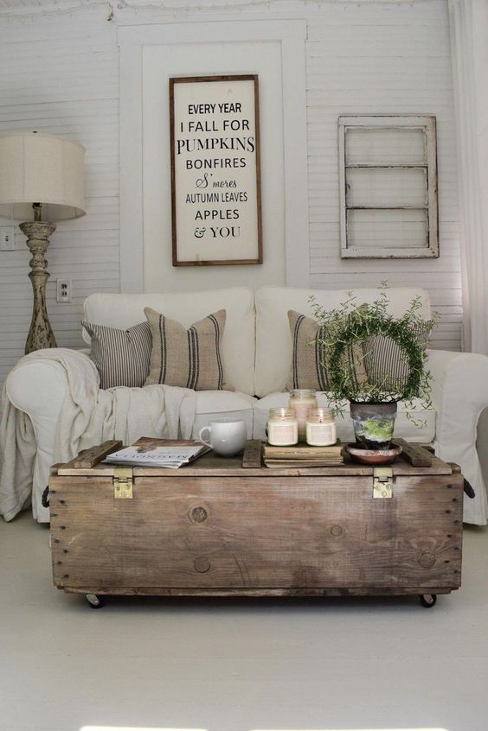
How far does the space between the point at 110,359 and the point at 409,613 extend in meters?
1.75

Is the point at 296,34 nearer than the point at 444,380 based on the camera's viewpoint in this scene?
No

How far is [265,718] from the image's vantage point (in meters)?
1.30

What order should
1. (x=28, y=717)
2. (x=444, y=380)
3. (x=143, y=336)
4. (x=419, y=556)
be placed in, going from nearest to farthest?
1. (x=28, y=717)
2. (x=419, y=556)
3. (x=444, y=380)
4. (x=143, y=336)

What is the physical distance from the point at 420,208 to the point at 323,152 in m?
0.65

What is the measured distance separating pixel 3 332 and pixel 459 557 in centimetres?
310

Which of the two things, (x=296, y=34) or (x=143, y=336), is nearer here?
(x=143, y=336)

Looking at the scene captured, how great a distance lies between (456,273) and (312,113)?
49.5 inches

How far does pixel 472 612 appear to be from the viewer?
1.81 metres

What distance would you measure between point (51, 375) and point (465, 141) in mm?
2538

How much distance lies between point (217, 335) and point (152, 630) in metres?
1.66

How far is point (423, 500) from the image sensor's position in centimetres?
177

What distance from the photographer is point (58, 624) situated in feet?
5.80

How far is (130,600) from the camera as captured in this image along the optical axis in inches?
76.2

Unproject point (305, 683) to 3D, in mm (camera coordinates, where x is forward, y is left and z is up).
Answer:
(1431, -133, -695)

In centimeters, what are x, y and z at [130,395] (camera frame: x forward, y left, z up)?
(273, 47, -12)

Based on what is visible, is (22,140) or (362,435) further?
(22,140)

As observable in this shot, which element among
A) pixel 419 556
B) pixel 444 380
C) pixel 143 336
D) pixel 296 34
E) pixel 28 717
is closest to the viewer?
pixel 28 717

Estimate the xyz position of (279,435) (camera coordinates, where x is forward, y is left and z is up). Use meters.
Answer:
(1.85, -0.10, -0.20)

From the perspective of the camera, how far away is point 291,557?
179cm

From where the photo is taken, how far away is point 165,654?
1.58m

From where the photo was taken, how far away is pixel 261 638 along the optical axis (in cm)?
166

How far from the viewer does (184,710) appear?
132 centimetres
